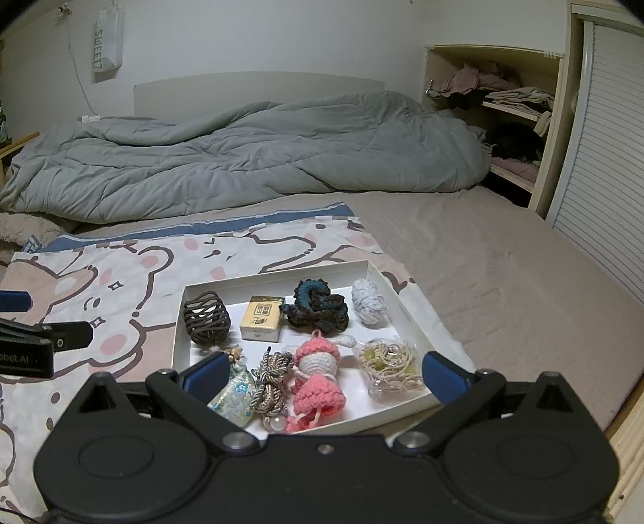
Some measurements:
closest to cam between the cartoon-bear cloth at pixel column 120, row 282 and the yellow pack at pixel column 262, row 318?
the yellow pack
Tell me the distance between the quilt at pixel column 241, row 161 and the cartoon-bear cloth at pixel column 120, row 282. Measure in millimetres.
about 512 millimetres
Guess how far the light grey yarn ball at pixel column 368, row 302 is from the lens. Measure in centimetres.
about 43.3 centimetres
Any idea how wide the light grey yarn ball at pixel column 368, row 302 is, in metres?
about 0.045 metres
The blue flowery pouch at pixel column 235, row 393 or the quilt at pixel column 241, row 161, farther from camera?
the quilt
